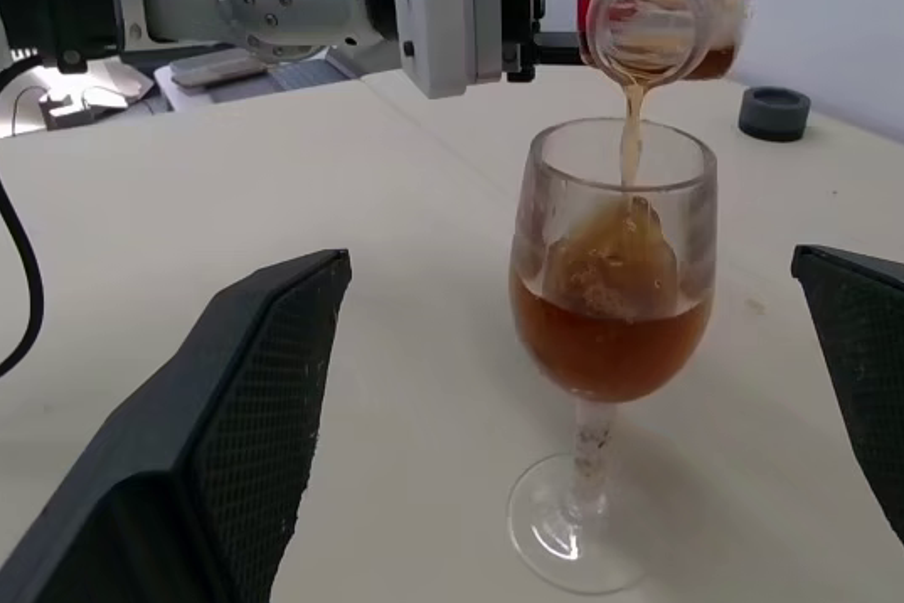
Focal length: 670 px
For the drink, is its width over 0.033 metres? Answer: yes
